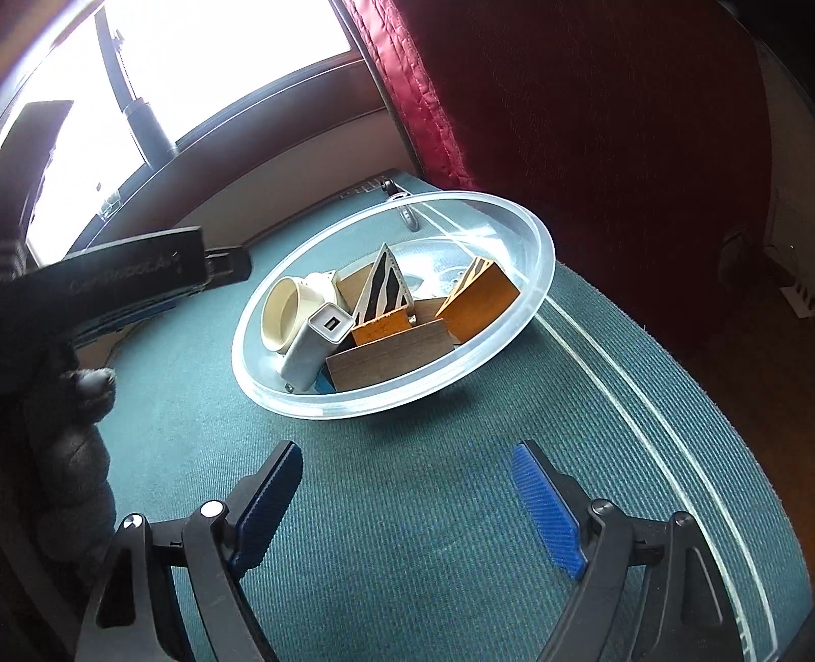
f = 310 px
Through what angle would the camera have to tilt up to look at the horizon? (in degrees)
41 degrees

